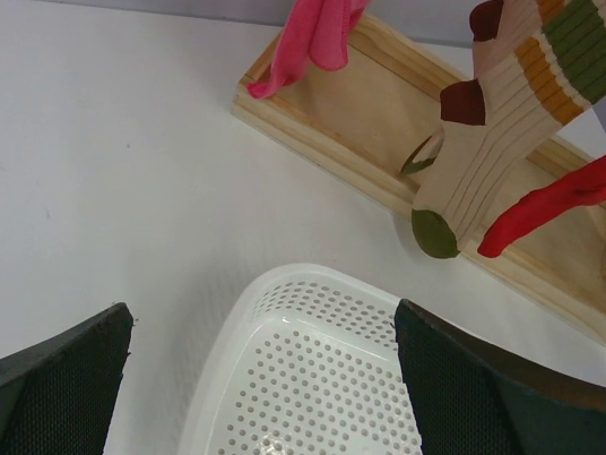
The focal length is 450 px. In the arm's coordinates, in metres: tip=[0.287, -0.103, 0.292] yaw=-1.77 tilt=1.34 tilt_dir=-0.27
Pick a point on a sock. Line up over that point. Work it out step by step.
Sock: at (500, 114)
Going straight down, the gripper lands at: (177, 408)
Gap right in the picture ≈ 0.221 m
Gap up in the picture ≈ 0.208 m
Picture right, in the arm's axes = (cos(yaw), sin(yaw)) = (cos(-1.77), sin(-1.77)) = (-0.198, -0.980)
Picture up, in the arm's axes = (-sin(yaw), cos(yaw)) = (0.980, -0.198)
Move = gap right · picture right + gap up · picture up = 0.221 · (-0.198, -0.980) + 0.208 · (0.980, -0.198) = (0.160, -0.258) m
New position = tip + move = (0.287, -0.103) + (0.160, -0.258) = (0.447, -0.361) m
Distance to move = √(0.160² + (-0.258)²) = 0.304 m
Lined up before moving (within 0.02 m)? 0.304 ≥ 0.02, so no
